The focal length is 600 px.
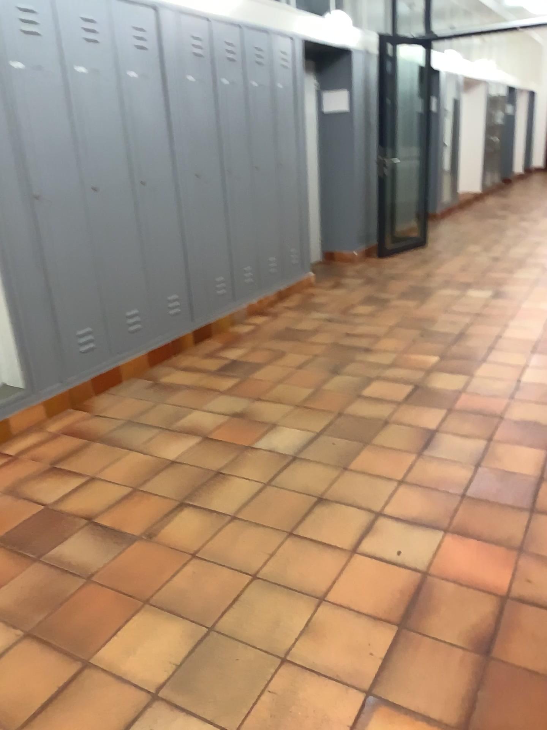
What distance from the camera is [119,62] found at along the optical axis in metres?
3.49

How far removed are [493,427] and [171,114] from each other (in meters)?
2.80

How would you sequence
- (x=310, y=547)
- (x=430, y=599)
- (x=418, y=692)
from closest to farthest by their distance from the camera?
1. (x=418, y=692)
2. (x=430, y=599)
3. (x=310, y=547)

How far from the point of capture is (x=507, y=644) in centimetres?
167

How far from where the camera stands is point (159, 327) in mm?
4105

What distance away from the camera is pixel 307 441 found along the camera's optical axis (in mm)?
2885

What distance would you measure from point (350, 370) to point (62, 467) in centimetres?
179

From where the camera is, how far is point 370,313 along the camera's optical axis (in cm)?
493

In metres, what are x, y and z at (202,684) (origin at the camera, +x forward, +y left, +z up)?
(1.60, 0.19, -0.87)

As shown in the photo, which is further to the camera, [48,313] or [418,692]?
[48,313]

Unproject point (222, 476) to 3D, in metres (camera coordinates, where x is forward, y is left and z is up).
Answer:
(2.63, 0.22, -0.52)

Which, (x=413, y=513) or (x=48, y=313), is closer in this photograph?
(x=413, y=513)

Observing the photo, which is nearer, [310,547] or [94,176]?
[310,547]

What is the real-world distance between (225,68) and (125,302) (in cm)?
192

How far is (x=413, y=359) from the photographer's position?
3893 millimetres

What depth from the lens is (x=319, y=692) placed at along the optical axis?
60.8 inches

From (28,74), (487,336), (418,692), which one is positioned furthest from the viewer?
(487,336)

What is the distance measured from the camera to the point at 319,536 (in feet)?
7.18

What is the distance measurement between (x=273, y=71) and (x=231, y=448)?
337cm

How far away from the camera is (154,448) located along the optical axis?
2.91 metres

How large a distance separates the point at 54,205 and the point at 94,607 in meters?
2.15

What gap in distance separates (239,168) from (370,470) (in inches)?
114

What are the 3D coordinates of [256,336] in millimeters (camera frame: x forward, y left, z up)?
(4496, 118, 153)
